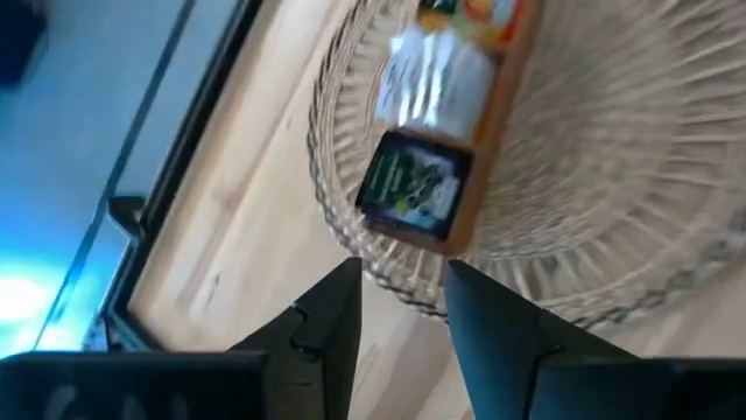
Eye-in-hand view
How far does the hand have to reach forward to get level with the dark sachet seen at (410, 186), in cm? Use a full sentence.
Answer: The along-axis distance from the fingertips to the dark sachet seen at (410, 186) works out to 18.1 centimetres.
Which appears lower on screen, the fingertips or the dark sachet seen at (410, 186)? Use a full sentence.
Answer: The fingertips are lower in the frame.
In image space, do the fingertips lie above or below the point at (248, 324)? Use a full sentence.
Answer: The fingertips appear above the point at (248, 324) in the picture.
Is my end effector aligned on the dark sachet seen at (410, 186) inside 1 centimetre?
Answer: no
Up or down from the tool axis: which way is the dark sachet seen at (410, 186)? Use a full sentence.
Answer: To aim directly at the dark sachet seen at (410, 186), the end effector must shift, in its own frame, down.
